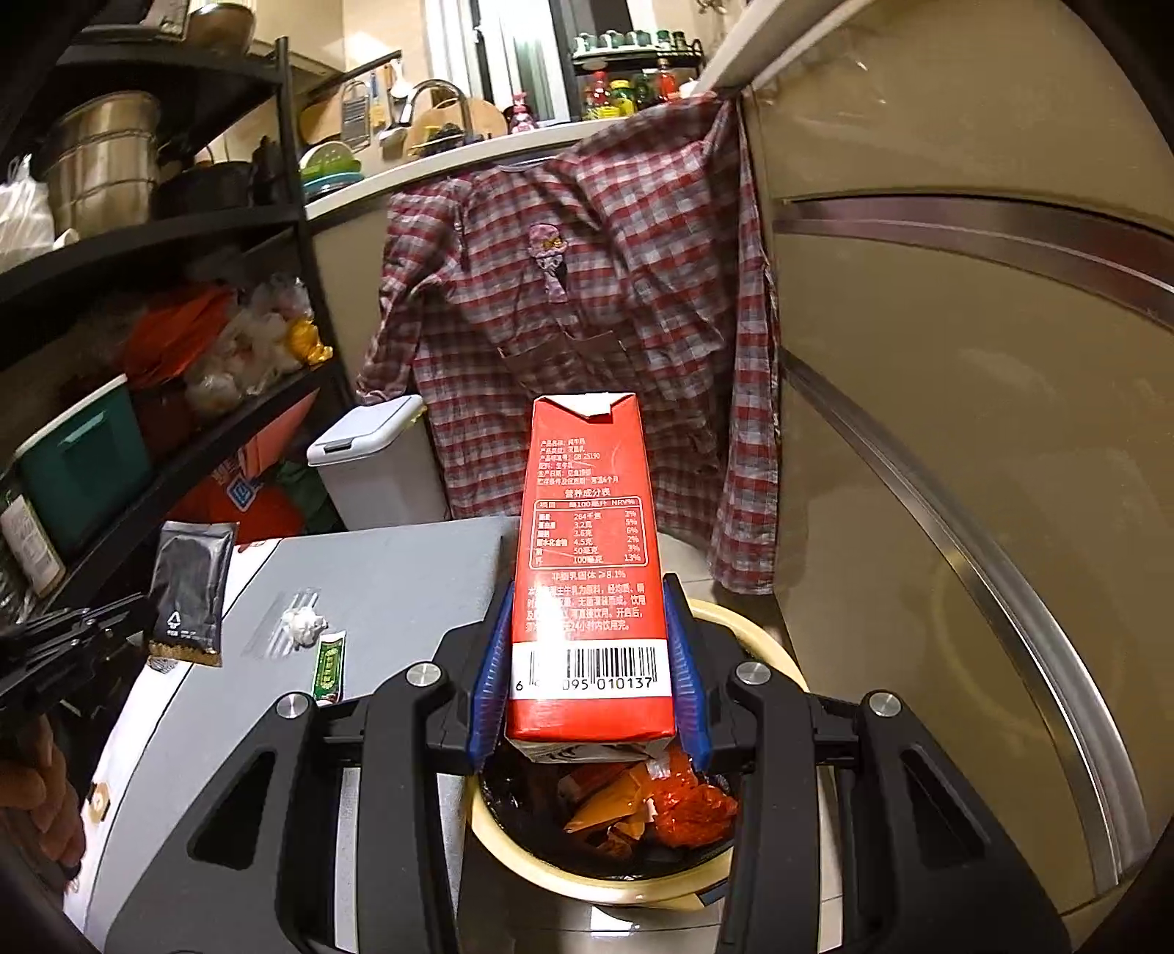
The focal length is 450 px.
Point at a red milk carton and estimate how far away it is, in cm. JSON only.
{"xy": [588, 558], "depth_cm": 11.2}
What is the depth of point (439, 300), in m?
0.806
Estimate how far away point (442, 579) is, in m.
0.433
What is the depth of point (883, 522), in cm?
29.3
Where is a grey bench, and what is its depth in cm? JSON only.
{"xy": [397, 580], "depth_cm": 43.7}
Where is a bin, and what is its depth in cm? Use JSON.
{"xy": [507, 852], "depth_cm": 21.6}
